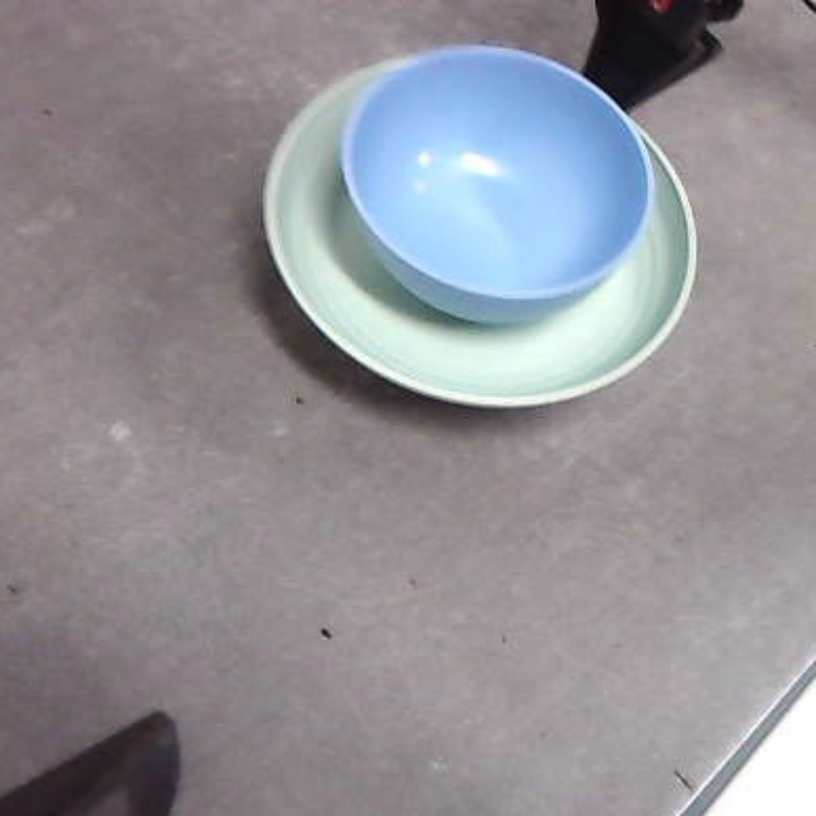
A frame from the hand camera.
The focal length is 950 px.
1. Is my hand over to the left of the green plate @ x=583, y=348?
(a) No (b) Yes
b
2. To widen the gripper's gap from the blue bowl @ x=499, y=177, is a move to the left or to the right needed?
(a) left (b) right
b
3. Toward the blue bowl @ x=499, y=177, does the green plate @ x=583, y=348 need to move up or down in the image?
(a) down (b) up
b
